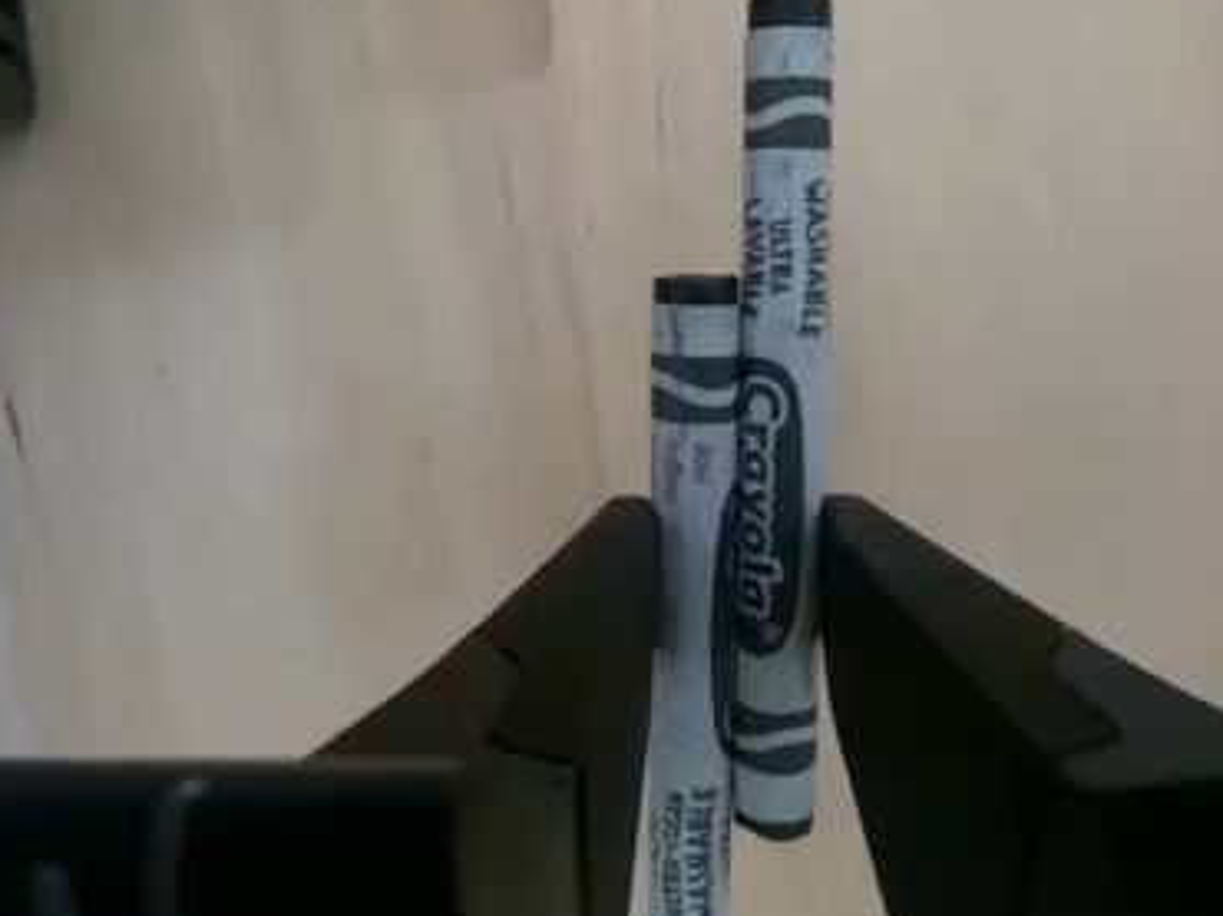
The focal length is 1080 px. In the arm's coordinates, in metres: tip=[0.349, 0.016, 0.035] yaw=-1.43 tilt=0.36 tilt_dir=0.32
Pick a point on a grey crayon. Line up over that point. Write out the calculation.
Grey crayon: pixel (771, 378)
Spot straight below the gripper: (750, 533)
Gap right in the image ≈ 0.002 m
Gap up in the image ≈ 0.017 m
Image right, in the arm's axes = (cos(yaw), sin(yaw)) = (cos(-1.43), sin(-1.43)) = (0.140, -0.990)
Image up, in the arm's axes = (-sin(yaw), cos(yaw)) = (0.990, 0.140)
Move = gap right * image right + gap up * image up = 0.002 * (0.140, -0.990) + 0.017 * (0.990, 0.140) = (0.017, 0.000) m
Target = tip + move = (0.349, 0.016) + (0.017, 0.000) = (0.366, 0.016) m
Length of the move = sqrt(0.017^2 + 0.000^2) = 0.017 m
Already lined up (within 0.02 m)? 0.017 < 0.02, so yes
